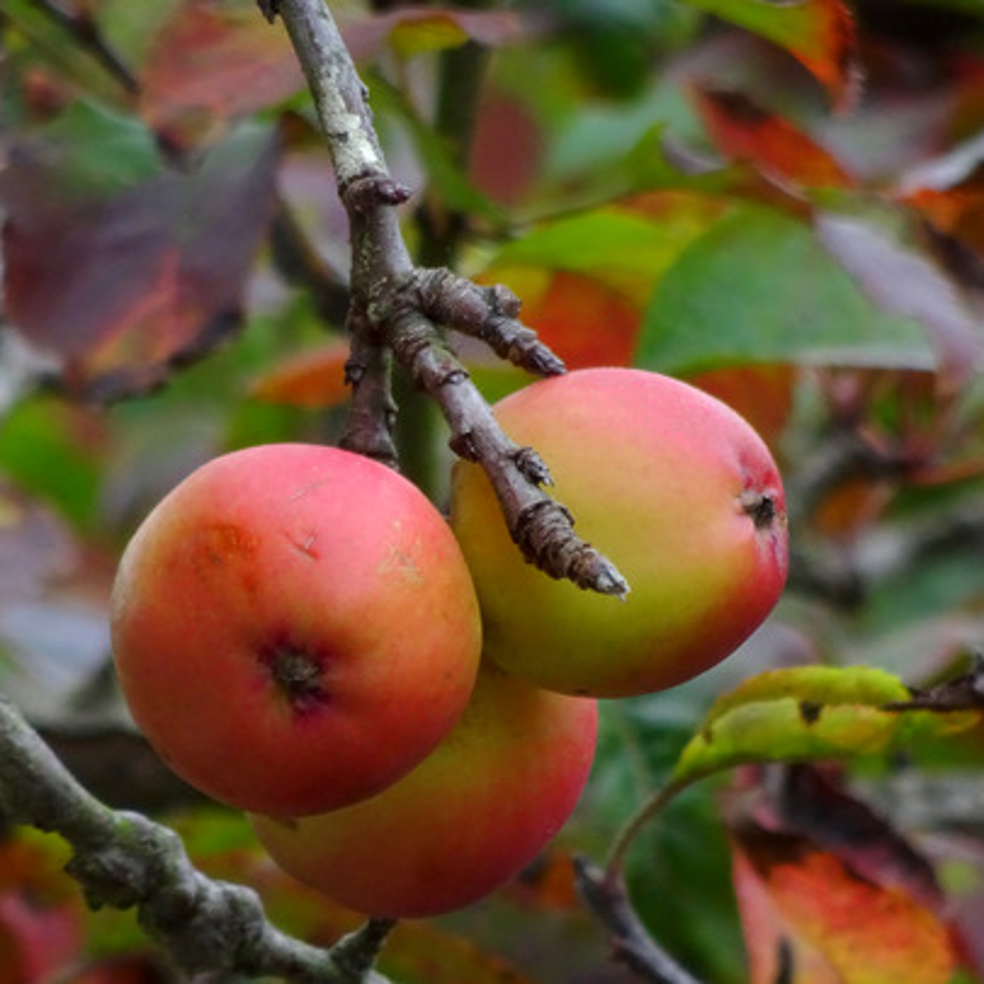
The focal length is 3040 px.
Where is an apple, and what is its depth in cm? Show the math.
Location: (292, 630)
Opposite edges: (278, 445), (307, 810)
Apparent size = √((307 - 278)² + (810 - 445)²) = 366 px
True size ≈ 3.5 cm
Depth = focal length · true size / apparent size = 3040 · 3.5 / 366 = 29.1 cm
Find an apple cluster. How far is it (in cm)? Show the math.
Location: (438, 632)
Opposite edges: (151, 744), (783, 496)
Apparent size = √((783 - 151)² + (744 - 496)²) = 679 px
True size ≈ 6.6 cm
Depth = focal length · true size / apparent size = 3040 · 6.6 / 679 = 29.5 cm
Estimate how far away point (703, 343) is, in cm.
42.4
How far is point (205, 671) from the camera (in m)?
0.290
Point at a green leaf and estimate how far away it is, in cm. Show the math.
Location: (810, 720)
Opposite edges: (688, 742), (980, 713)
Apparent size = √((980 - 688)² + (742 - 713)²) = 293 px
True size ≈ 3.5 cm
Depth = focal length · true size / apparent size = 3040 · 3.5 / 293 = 36.3 cm
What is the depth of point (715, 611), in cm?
30.0
